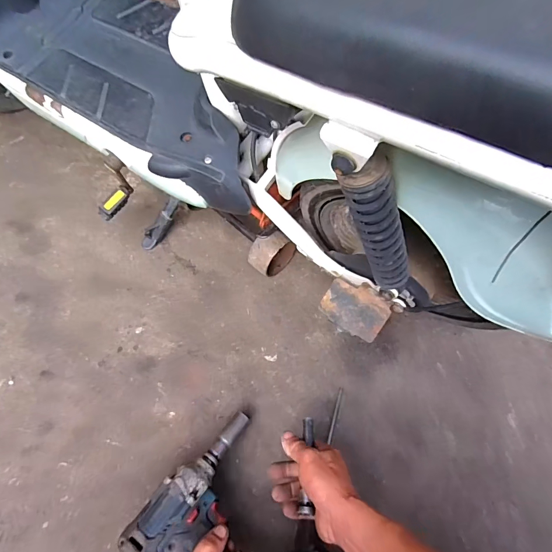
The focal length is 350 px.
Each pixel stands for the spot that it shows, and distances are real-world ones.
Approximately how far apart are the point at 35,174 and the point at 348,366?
829 millimetres

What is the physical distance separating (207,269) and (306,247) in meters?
0.28

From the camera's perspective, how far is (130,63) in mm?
540

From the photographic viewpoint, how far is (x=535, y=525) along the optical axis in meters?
0.50

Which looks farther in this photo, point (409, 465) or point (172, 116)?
point (409, 465)

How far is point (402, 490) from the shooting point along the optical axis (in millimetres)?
528

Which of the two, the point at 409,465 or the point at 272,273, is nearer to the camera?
the point at 409,465

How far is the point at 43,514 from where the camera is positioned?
0.49 m

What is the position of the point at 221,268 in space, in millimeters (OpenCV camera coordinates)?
(-112, -15, 726)

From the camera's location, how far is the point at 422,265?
45.1 centimetres

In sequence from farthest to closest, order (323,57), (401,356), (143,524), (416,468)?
(401,356) → (416,468) → (143,524) → (323,57)

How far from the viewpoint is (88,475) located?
52.0 centimetres

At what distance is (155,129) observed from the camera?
19.24 inches

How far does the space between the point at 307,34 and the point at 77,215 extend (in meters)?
0.73

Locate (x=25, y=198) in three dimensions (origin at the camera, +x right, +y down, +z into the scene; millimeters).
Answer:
(-567, -177, 802)

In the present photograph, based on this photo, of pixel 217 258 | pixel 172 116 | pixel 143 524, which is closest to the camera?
pixel 143 524

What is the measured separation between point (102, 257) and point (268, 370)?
0.41 m

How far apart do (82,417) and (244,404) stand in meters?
0.26

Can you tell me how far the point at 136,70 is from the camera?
53.3 cm

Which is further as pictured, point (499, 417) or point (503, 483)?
point (499, 417)

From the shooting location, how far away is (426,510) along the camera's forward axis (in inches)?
20.16

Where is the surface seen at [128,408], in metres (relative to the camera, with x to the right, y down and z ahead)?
(-0.239, 0.215, 0.573)

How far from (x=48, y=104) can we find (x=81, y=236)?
0.28 meters
